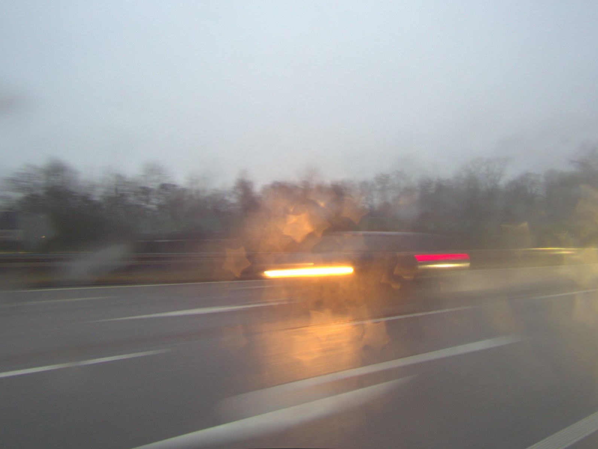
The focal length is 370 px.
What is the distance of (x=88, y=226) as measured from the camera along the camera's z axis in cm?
2519

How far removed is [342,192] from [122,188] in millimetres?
22957

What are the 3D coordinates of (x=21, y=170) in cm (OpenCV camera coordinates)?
(-2666, -497, 3490)

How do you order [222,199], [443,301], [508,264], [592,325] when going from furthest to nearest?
[222,199] > [508,264] > [443,301] > [592,325]

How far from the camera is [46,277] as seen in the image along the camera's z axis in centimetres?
879

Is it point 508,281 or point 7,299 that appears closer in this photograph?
point 7,299

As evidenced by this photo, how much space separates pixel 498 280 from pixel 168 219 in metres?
34.7

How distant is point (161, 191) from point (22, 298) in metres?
33.8

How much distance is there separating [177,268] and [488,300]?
315 inches

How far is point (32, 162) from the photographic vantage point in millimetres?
36197

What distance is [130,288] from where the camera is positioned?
29.2 feet

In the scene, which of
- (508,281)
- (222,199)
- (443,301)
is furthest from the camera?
(222,199)

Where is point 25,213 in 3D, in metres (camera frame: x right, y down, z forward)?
(-18.88, -0.72, 25.04)

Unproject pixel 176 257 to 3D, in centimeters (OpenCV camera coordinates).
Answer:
(-344, 90, 1027)

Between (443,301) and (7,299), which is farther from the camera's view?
(7,299)

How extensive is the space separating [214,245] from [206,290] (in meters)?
2.83

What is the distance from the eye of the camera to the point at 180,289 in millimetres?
8354

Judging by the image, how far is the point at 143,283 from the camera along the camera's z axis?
930cm

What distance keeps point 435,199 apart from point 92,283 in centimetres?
3292

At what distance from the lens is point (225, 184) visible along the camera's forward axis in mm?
40612

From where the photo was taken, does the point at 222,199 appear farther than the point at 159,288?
Yes

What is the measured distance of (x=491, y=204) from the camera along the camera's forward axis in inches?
1380

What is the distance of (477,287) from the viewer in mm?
9328
